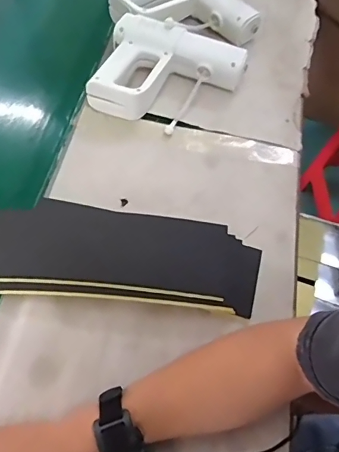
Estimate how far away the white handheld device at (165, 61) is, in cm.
63.4
